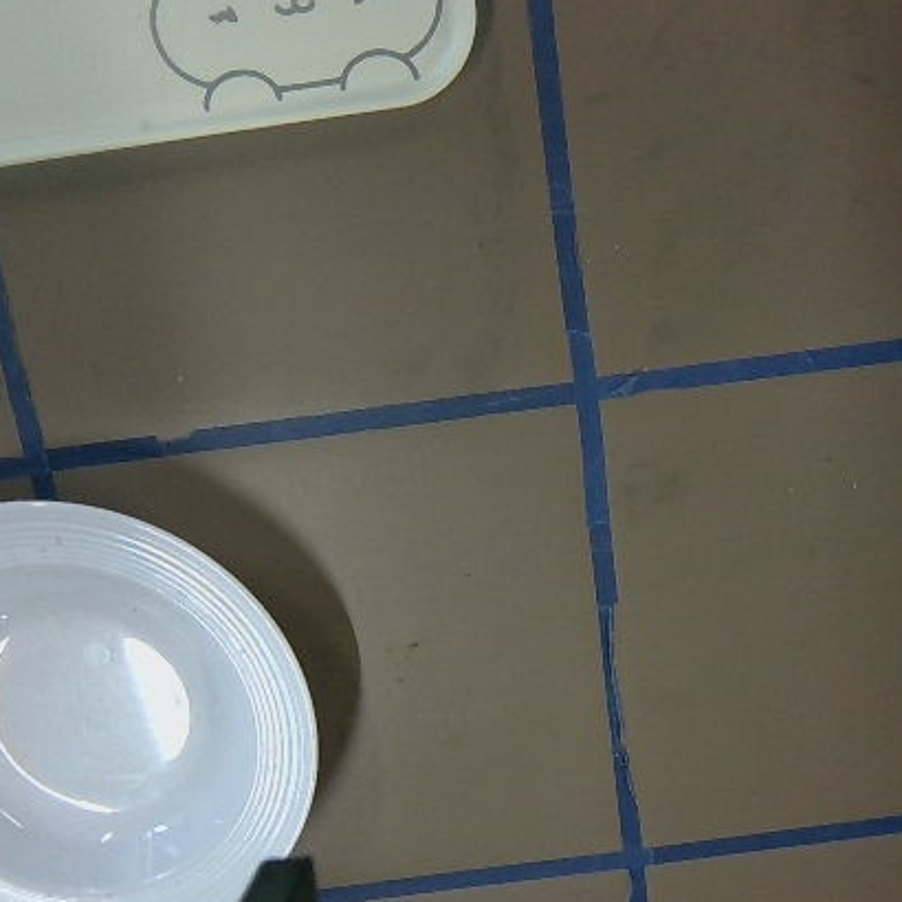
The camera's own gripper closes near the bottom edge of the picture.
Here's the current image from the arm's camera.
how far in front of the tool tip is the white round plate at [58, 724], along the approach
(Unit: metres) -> 0.312 m
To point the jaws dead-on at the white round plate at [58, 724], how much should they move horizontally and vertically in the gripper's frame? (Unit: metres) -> 0.242 m to the left, then 0.080 m down
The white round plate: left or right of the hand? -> Left
